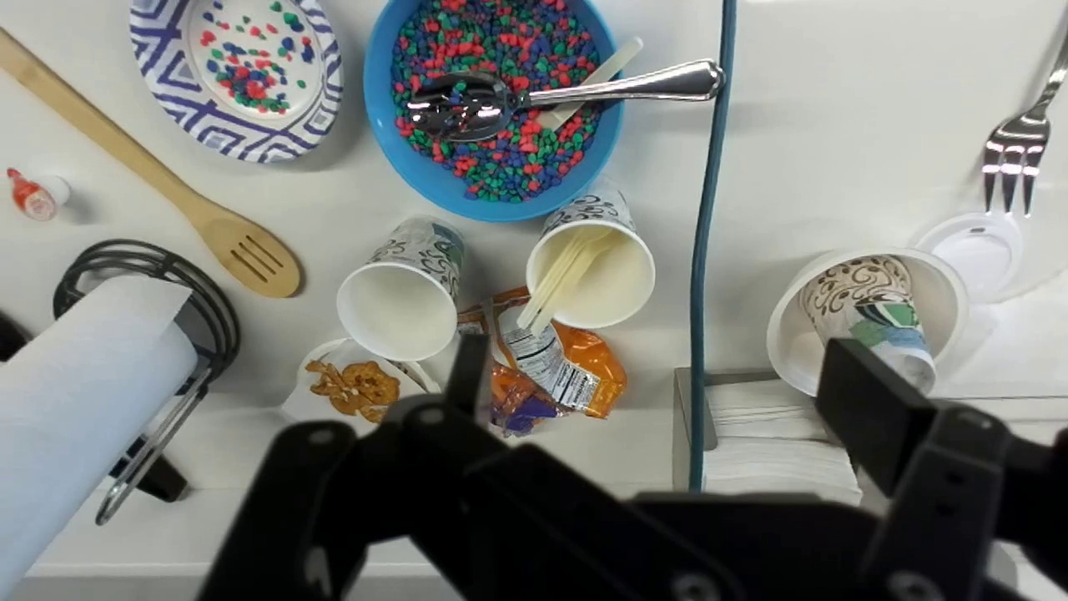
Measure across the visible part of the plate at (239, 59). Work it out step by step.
Real span ≈ 14.8 cm
Opposite edges: (146, 81), (341, 81)
Apparent span = 341 - 146 = 195 px
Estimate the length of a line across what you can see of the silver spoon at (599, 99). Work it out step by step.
Real span ≈ 20.6 cm
Opposite edges: (408, 109), (716, 93)
Apparent span = √((716 - 408)² + (109 - 93)²) = 308 px
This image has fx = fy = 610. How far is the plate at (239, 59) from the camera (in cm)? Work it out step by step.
Depth = focal length × real span / apparent span = 610 × 14.8 / 195 = 46.3 cm
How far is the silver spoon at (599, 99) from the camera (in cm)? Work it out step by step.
Depth = focal length × real span / apparent span = 610 × 20.6 / 308 = 40.8 cm
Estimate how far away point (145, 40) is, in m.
0.439
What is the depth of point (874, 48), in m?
0.440
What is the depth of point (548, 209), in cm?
44.9
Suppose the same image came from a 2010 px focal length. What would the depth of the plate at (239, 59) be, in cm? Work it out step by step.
Depth = focal length × real span / apparent span = 2010 × 14.8 / 195 = 152.6 cm
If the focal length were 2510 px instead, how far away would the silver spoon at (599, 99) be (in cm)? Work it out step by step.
Depth = focal length × real span / apparent span = 2510 × 20.6 / 308 = 167.9 cm
